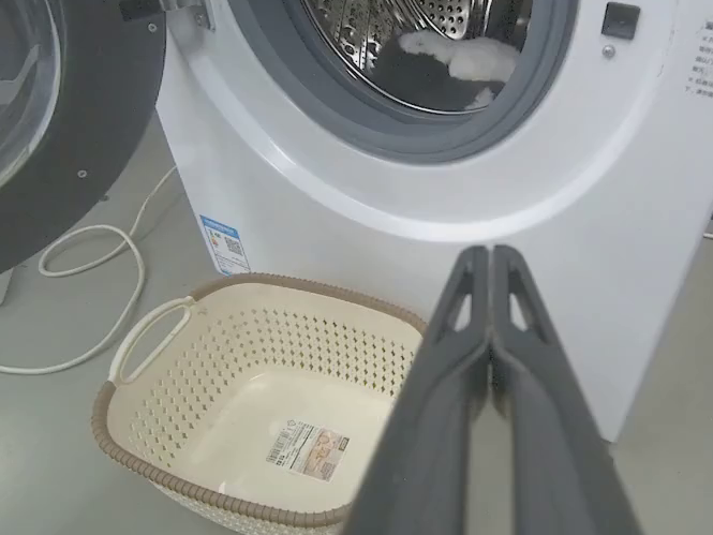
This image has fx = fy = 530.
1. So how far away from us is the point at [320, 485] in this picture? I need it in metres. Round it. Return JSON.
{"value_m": 0.61}
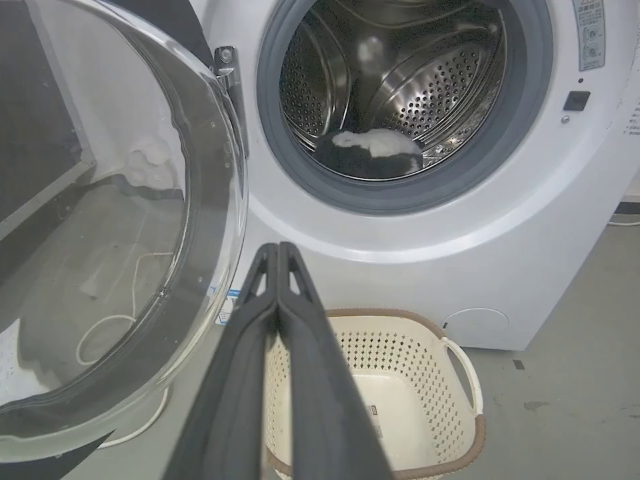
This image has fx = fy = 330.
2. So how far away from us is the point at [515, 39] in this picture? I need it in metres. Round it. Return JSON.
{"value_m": 0.36}
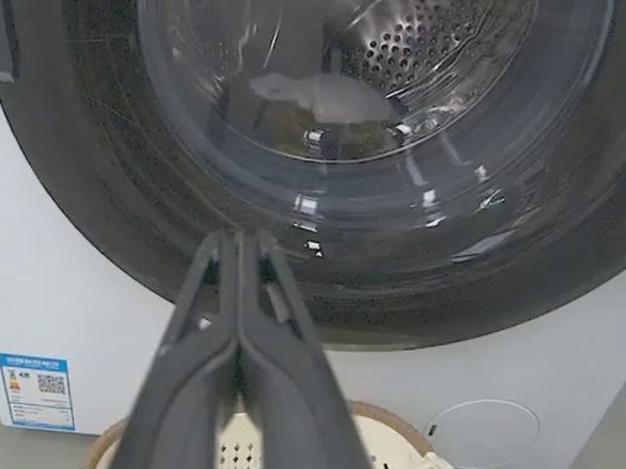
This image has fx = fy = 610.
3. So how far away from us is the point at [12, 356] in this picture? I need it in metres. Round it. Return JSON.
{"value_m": 0.56}
